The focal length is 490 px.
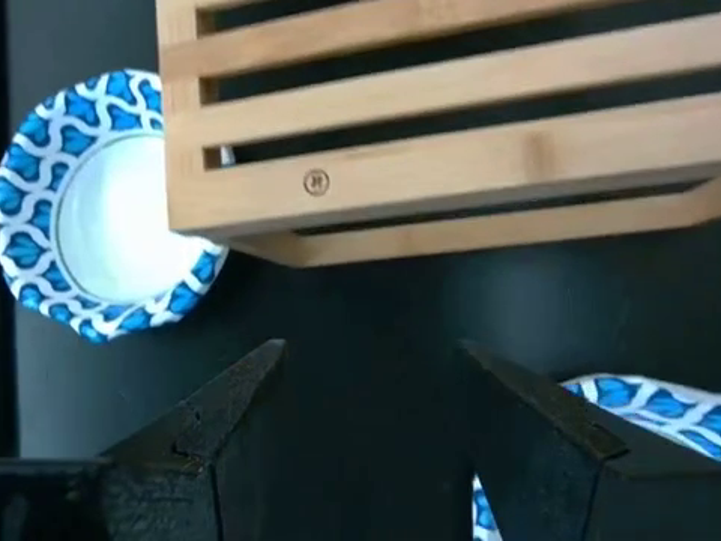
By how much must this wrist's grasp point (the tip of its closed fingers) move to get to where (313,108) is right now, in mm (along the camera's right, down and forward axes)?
(-19, -76, 58)

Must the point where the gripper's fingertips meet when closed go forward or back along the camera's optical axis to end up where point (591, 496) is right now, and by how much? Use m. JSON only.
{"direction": "back", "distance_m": 0.048}

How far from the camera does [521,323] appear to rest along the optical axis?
1.027 feet

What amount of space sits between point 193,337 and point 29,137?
0.18 meters

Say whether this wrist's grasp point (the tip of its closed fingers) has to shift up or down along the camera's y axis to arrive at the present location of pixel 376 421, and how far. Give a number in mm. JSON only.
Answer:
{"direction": "down", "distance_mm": 79}

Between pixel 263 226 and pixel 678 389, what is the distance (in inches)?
8.98

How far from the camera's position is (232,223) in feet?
0.56

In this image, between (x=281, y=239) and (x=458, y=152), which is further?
(x=281, y=239)

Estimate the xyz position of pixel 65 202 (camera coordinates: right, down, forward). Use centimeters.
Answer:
(-22.5, -5.2, 35.4)

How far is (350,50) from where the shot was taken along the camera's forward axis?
171mm

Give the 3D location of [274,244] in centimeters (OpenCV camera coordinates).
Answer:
(-4.7, -1.4, 26.2)

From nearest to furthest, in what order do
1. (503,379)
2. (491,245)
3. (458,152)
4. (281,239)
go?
(503,379), (458,152), (281,239), (491,245)

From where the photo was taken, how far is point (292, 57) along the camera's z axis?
171 millimetres

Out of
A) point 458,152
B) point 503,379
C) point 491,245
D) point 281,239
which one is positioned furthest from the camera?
point 491,245

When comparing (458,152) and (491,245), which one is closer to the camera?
(458,152)

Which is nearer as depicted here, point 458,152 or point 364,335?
point 458,152

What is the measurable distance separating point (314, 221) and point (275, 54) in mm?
61

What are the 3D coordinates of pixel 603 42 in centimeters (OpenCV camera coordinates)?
(7.5, -7.1, 15.7)

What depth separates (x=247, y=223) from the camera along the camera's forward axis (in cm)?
17.2

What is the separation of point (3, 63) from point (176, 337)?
280 millimetres

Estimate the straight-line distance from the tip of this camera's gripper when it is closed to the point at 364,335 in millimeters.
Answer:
217

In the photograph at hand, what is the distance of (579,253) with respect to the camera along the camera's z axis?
0.31 meters

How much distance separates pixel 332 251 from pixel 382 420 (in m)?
0.12

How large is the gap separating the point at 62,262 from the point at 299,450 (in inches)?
8.72

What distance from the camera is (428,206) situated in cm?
17.0

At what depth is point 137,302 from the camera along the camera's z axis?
0.33 metres

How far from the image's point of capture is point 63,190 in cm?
35.4
